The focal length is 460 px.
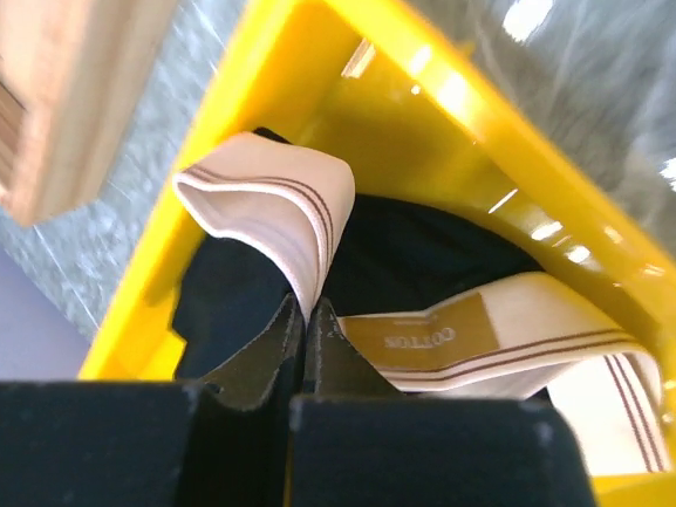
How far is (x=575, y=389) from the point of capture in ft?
0.575

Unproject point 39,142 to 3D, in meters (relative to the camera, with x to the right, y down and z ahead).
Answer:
(-0.145, -0.054, 0.218)

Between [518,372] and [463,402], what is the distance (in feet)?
0.500

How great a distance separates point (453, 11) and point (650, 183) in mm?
91

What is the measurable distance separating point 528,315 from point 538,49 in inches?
3.64

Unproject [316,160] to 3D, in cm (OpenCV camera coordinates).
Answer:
(-0.7, -3.1, 15.2)

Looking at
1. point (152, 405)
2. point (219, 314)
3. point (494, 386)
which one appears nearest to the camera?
point (152, 405)

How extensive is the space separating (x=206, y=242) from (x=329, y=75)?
0.303 feet

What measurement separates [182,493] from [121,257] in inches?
12.46

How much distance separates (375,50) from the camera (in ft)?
0.586

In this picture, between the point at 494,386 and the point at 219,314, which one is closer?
the point at 494,386

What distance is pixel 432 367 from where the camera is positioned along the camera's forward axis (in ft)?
0.563

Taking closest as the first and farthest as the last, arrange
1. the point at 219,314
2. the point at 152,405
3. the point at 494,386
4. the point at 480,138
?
the point at 152,405 < the point at 480,138 < the point at 494,386 < the point at 219,314

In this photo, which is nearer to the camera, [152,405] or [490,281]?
[152,405]

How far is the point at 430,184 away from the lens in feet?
0.630

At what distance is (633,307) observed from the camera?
0.579 ft

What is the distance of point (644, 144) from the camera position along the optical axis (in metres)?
0.154

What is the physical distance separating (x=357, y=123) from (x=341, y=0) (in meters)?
0.078

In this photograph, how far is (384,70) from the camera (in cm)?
18.0

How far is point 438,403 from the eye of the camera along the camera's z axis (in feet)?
0.111

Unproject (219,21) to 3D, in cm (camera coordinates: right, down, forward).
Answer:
(-5.4, -10.6, 20.6)

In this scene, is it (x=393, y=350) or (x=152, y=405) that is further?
(x=393, y=350)

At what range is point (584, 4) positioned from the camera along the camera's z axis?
145 millimetres
